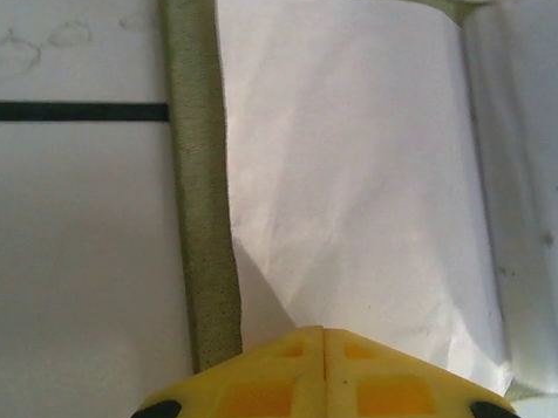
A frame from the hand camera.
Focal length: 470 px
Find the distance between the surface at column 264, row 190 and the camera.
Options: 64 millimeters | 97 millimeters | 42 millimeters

97 millimeters

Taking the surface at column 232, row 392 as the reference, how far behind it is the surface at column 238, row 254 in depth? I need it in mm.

22 millimeters.

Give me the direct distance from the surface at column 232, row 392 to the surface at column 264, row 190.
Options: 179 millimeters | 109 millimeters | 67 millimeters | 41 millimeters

41 millimeters

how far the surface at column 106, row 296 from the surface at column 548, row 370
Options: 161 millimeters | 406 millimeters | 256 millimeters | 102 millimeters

102 millimeters

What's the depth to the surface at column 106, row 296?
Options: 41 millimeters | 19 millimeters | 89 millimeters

89 millimeters

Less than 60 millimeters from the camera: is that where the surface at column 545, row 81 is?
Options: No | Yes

No

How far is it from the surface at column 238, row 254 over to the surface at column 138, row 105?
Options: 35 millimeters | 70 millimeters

35 millimeters

